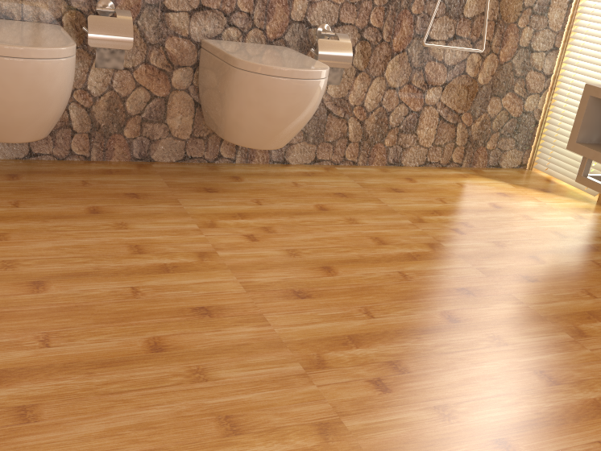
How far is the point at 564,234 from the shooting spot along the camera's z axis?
283 centimetres

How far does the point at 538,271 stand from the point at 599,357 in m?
0.55

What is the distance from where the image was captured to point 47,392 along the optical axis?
4.64 feet

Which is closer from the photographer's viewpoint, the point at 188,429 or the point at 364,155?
the point at 188,429

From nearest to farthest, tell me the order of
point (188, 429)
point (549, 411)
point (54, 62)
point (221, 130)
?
point (188, 429), point (549, 411), point (54, 62), point (221, 130)

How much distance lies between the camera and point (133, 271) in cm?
196

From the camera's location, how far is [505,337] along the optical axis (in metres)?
1.93

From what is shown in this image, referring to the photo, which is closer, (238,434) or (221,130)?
(238,434)

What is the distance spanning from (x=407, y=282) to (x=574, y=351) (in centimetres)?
51

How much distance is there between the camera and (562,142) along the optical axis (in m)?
3.56

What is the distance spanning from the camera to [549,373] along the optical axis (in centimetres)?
179

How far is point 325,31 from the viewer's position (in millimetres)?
2870

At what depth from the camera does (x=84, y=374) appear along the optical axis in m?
1.49

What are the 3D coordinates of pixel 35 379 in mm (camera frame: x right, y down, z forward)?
(-538, 313, 1448)

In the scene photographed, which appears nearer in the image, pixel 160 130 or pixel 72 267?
pixel 72 267

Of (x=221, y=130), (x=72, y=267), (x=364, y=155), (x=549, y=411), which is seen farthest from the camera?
(x=364, y=155)

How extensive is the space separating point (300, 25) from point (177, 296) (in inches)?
57.4

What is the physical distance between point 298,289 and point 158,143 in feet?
3.65

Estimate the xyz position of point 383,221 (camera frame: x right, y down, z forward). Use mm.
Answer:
(307, -16, 2654)

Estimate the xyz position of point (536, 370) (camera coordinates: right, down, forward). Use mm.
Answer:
(593, 365, 1795)

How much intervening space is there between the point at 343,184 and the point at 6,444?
195 centimetres

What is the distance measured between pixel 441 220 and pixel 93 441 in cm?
178

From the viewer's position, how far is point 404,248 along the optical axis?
7.98 ft
